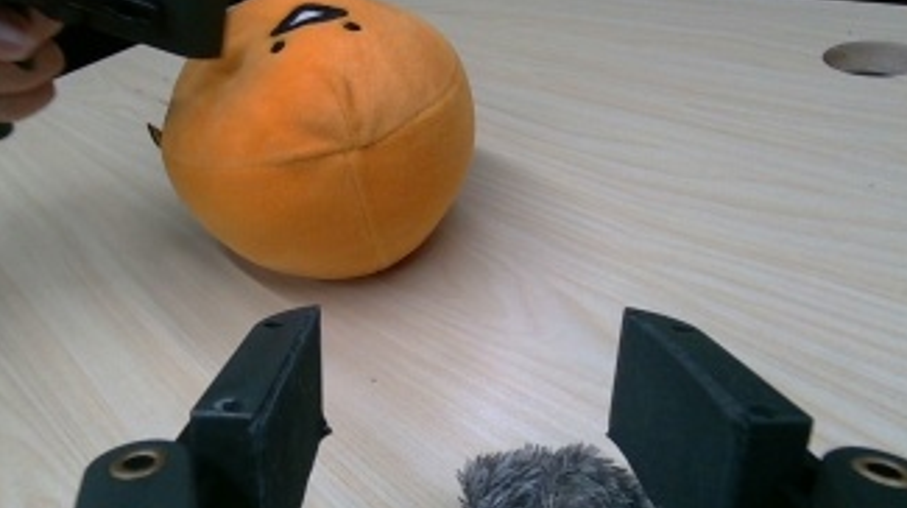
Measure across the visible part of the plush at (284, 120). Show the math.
True size ≈ 11.4 cm
Edge pixels: (176, 81), (462, 184)
Size in pixels = √((462 - 176)² + (184 - 81)²) = 304 px
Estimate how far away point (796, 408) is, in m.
0.069
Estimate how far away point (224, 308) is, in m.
0.266
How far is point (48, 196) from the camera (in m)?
0.375
